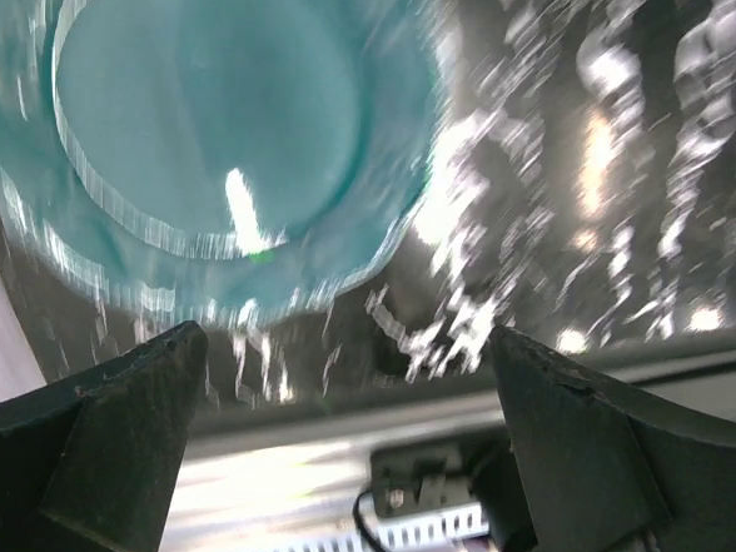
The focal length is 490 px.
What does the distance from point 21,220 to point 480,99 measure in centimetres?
22.0

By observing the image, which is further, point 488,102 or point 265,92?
point 488,102

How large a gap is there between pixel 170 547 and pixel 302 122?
309 mm

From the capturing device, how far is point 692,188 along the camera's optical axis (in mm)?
286

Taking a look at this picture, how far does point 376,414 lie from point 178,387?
0.718 ft

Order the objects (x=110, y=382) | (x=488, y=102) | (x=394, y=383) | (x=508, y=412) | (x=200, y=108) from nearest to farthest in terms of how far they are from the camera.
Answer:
(x=110, y=382) < (x=508, y=412) < (x=200, y=108) < (x=488, y=102) < (x=394, y=383)

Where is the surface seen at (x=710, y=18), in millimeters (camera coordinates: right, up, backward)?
(170, 128, -243)

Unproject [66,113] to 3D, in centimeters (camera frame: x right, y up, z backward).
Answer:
(-13.2, 7.1, -20.9)

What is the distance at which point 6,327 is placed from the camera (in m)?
0.250

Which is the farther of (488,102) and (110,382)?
(488,102)

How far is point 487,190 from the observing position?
0.865ft

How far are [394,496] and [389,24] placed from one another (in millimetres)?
306

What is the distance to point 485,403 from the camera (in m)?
0.339

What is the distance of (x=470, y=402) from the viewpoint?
335 millimetres

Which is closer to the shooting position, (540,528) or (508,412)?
(540,528)

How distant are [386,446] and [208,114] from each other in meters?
0.237

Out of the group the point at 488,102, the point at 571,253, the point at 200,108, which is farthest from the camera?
the point at 571,253

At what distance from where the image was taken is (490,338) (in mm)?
310

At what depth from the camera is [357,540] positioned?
37.3cm

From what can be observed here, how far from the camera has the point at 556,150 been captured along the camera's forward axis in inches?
10.25

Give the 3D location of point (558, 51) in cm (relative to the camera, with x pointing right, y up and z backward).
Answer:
(9.3, 10.9, -23.7)

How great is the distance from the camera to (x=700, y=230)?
0.987 feet

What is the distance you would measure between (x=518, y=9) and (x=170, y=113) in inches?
6.59
